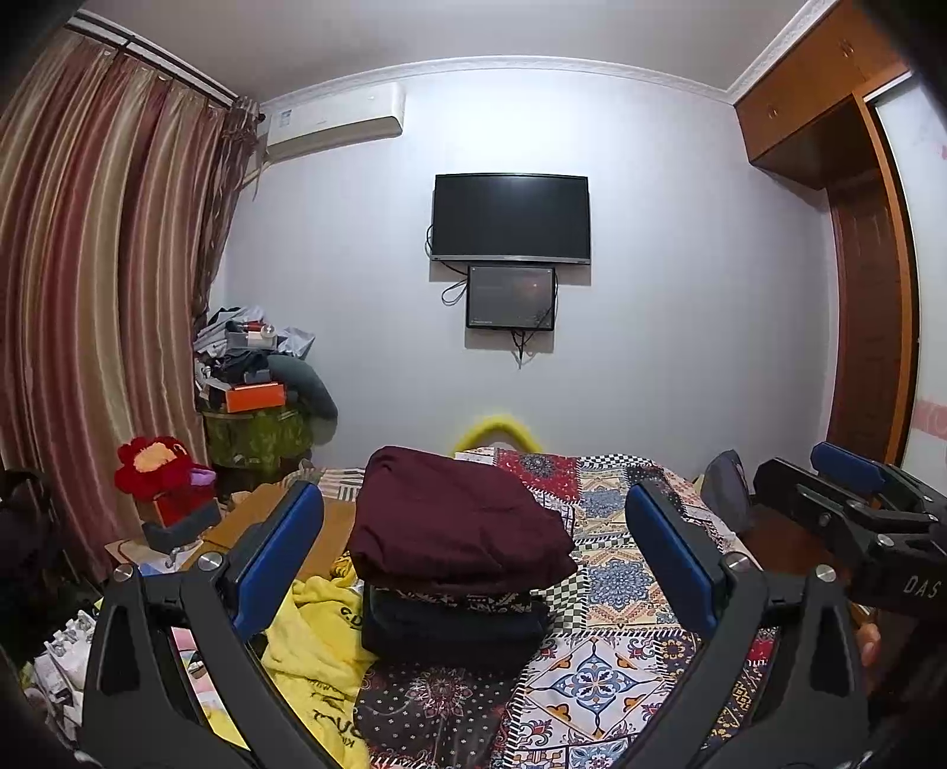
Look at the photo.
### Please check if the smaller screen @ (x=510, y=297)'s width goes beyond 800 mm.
Nope

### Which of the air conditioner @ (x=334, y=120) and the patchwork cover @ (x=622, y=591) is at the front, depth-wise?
The patchwork cover.

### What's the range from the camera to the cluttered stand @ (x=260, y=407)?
136.3 cm or so.

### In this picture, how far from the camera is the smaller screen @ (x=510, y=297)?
156.6 cm.

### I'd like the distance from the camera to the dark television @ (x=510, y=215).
152.0 cm.

